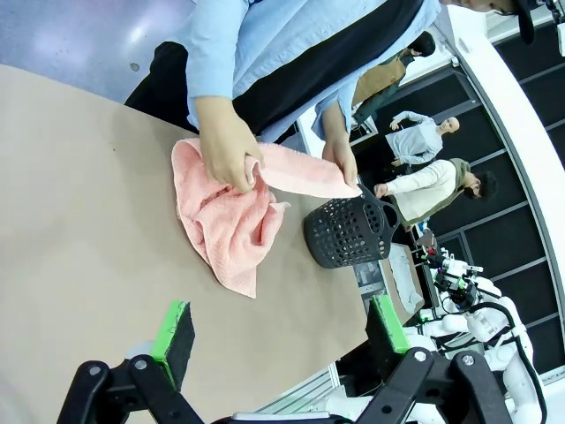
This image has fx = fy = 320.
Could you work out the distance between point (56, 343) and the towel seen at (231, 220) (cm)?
40.7

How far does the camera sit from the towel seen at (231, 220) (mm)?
640

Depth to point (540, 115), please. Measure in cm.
338.7

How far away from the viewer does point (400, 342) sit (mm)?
111

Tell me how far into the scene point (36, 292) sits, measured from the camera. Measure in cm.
30.7

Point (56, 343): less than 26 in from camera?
yes

